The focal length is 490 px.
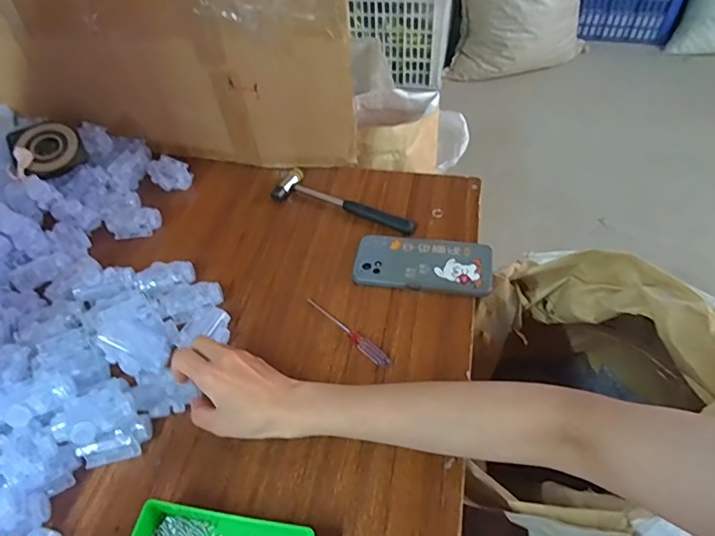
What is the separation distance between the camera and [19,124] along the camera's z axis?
2.480 ft

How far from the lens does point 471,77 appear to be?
205.4cm

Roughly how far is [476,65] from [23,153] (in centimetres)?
179.7

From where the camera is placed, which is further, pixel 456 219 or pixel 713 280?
pixel 713 280

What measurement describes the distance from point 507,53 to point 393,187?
4.975 feet

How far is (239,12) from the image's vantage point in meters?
0.573

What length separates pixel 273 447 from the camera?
0.468m

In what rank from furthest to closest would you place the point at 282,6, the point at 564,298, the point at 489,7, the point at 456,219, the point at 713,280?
the point at 489,7 → the point at 713,280 → the point at 564,298 → the point at 456,219 → the point at 282,6

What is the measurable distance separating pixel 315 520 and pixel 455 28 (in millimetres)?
2003

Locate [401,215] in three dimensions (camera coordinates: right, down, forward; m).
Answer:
(0.059, -0.072, 0.670)

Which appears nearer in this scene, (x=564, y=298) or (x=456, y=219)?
(x=456, y=219)

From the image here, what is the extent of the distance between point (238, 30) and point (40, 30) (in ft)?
0.991

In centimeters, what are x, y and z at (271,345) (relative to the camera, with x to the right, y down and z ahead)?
(-9.6, 8.6, 54.4)

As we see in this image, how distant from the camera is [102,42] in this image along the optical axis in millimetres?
653

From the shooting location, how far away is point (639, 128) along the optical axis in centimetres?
178.6

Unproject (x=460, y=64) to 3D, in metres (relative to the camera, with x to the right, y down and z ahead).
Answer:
(0.428, -0.848, 2.051)

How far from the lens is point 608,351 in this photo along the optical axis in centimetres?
115.8

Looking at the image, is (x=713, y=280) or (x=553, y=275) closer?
(x=553, y=275)

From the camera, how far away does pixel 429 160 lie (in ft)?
2.851

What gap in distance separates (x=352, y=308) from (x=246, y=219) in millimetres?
213

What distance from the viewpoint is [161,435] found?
1.577 ft

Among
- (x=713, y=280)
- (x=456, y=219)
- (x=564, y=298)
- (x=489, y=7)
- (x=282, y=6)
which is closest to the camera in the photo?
(x=282, y=6)

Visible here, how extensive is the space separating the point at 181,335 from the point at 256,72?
1.142ft
